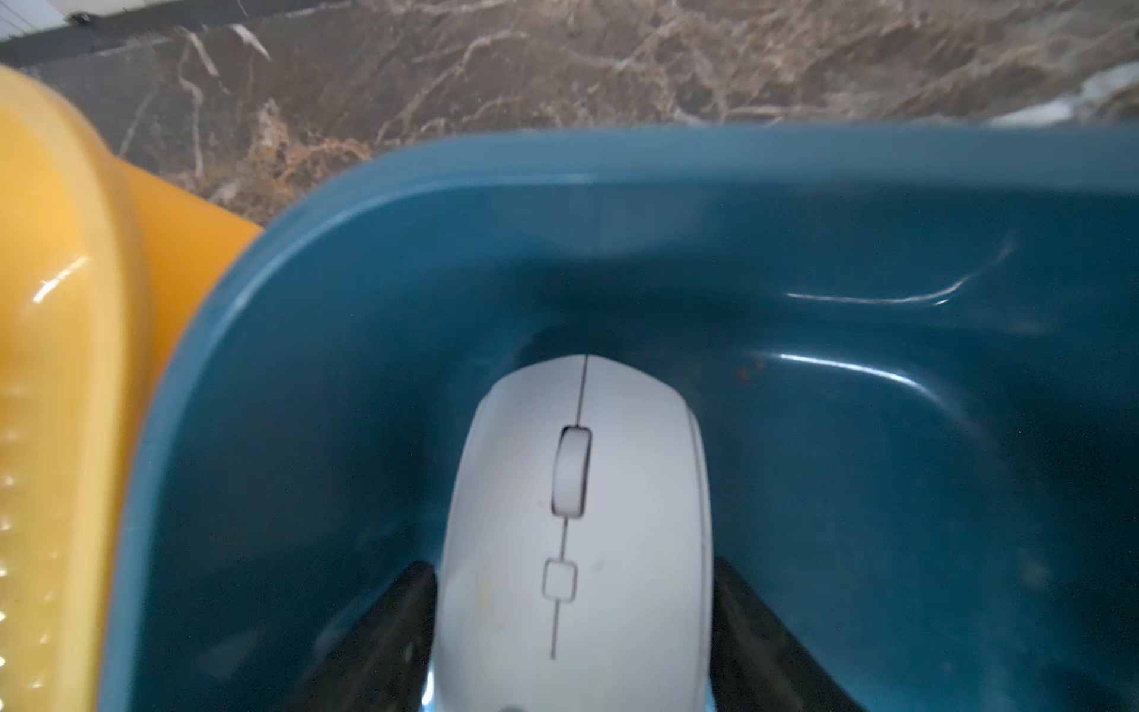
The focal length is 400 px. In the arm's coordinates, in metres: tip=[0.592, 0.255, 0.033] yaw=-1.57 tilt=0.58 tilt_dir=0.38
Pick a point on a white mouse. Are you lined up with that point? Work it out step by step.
White mouse: pixel (575, 612)
Spot straight below the gripper: (568, 582)
Gap right in the picture ≈ 0.007 m
Gap up in the picture ≈ 0.006 m (measured parallel to the ground, though from here the point appears below the landing spot)
Picture right, in the arm's axes = (cos(yaw), sin(yaw)) = (cos(-1.57), sin(-1.57)) = (0.001, -1.000)
Picture up, in the arm's axes = (-sin(yaw), cos(yaw)) = (1.000, 0.001)
Move = gap right * picture right + gap up * picture up = 0.007 * (0.001, -1.000) + 0.006 * (1.000, 0.001) = (0.006, -0.007) m
Target = tip + move = (0.592, 0.255) + (0.006, -0.007) = (0.598, 0.248) m
Distance to move = sqrt(0.006^2 + (-0.007)^2) = 0.009 m
Lined up (within 0.02 m)? 0.009 < 0.02, so yes
